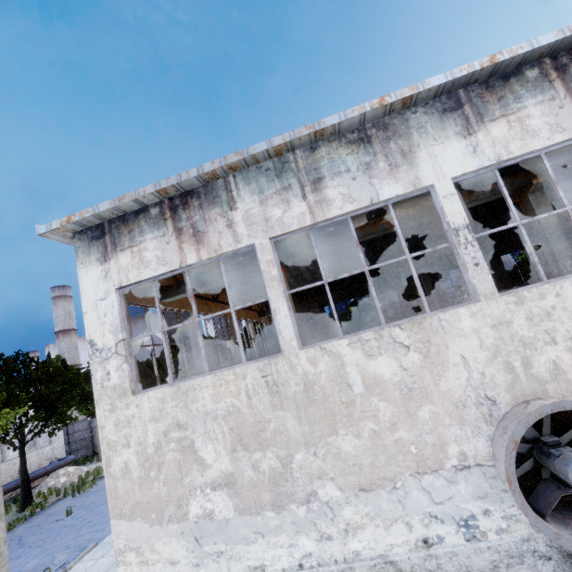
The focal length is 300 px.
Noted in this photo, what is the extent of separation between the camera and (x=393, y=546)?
546 cm

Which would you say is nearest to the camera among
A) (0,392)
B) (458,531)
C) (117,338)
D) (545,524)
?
(545,524)

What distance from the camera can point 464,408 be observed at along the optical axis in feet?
18.3

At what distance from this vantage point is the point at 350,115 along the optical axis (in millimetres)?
6463

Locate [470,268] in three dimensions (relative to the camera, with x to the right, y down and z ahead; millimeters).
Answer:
(3694, -356, 5933)

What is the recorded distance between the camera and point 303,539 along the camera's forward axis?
576 cm

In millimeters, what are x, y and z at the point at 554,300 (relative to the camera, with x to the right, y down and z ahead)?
(5059, 276, 5563)

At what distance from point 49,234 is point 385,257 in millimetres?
19397

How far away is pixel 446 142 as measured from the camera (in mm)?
6411

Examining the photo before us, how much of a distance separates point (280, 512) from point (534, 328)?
6.08m

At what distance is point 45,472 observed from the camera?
24252 mm

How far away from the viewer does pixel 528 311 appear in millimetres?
5619

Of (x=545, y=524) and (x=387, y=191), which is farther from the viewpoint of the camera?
(x=387, y=191)

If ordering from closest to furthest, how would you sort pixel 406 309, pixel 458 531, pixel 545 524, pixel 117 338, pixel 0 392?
pixel 545 524
pixel 458 531
pixel 117 338
pixel 0 392
pixel 406 309

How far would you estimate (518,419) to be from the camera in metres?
5.04

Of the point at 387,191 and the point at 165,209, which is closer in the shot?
the point at 387,191

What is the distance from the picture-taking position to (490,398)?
5520 mm

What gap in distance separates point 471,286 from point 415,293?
28.6 meters

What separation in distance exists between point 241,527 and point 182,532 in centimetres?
133

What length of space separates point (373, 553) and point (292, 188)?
756 cm

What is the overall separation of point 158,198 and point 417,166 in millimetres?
6160

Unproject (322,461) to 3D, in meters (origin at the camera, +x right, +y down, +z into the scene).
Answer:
(0.72, 3.51, 5.91)

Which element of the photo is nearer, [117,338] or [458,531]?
[458,531]
